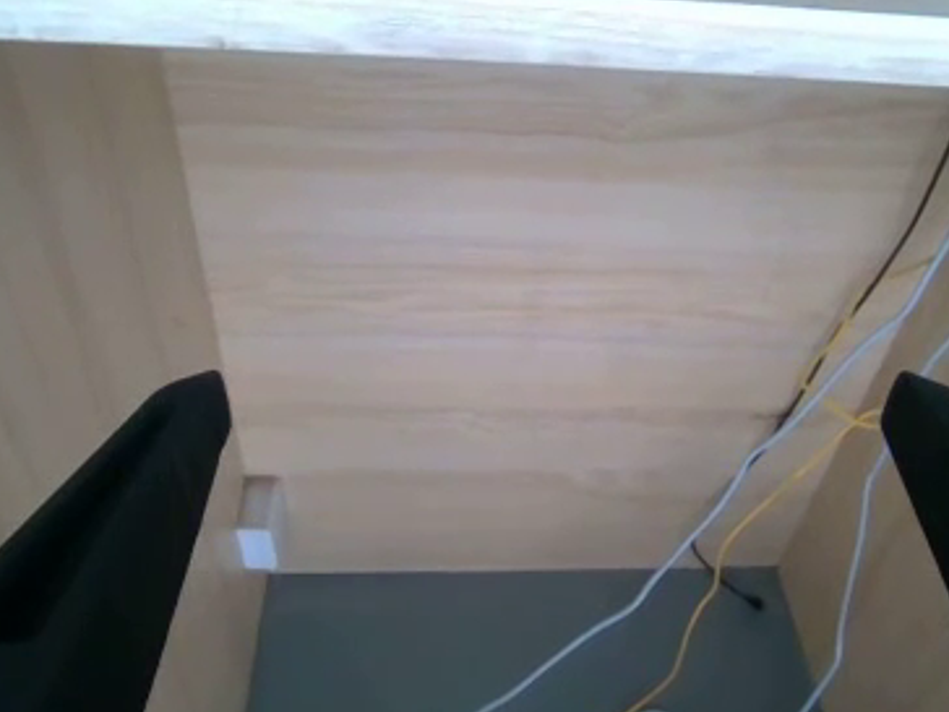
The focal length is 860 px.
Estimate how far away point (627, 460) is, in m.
1.117
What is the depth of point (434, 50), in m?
0.215
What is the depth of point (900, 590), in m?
0.972
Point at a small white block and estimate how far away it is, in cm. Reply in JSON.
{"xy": [259, 530], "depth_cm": 105.4}
